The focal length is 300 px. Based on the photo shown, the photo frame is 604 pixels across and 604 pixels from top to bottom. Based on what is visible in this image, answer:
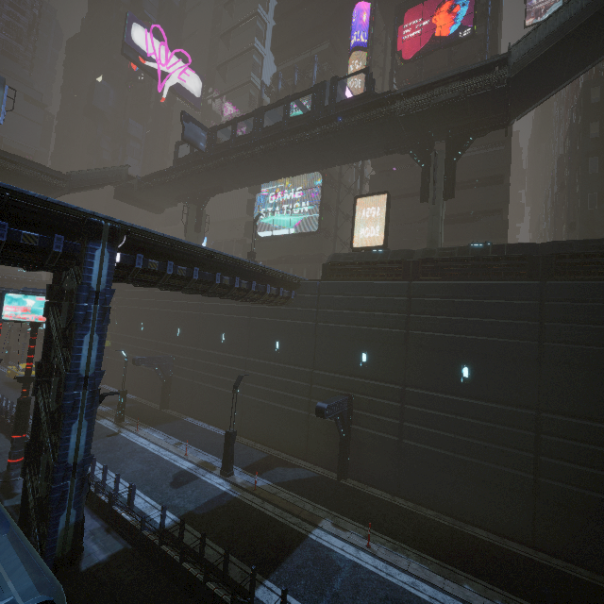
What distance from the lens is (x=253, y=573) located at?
945 cm

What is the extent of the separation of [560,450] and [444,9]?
116 feet

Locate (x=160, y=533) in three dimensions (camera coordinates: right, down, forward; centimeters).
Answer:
(-501, 822, 1072)

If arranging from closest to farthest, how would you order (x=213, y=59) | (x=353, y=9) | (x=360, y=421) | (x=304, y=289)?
(x=360, y=421), (x=304, y=289), (x=353, y=9), (x=213, y=59)

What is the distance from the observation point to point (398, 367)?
1734cm

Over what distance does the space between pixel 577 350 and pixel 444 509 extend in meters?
9.93

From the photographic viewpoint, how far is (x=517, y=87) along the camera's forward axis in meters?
17.4

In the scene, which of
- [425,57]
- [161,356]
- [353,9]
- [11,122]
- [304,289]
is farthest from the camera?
[11,122]

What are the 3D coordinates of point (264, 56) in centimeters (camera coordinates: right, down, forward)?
(-638, -4208, 5169)

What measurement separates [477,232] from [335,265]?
44.6 feet

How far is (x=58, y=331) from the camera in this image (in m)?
11.0

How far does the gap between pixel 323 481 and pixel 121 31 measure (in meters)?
102

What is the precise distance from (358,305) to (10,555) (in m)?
17.8

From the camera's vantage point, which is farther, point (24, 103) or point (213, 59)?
point (24, 103)

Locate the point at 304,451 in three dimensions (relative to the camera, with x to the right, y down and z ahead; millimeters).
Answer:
(157, 9945, 20078)

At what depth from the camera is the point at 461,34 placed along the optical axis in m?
25.9

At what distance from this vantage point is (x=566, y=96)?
137ft

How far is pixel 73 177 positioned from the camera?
31.0 meters

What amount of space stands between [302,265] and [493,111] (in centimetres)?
2106

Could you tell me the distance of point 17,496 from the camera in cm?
1384

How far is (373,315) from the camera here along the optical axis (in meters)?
18.3

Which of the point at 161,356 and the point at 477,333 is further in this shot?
the point at 161,356

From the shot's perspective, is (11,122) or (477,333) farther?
(11,122)
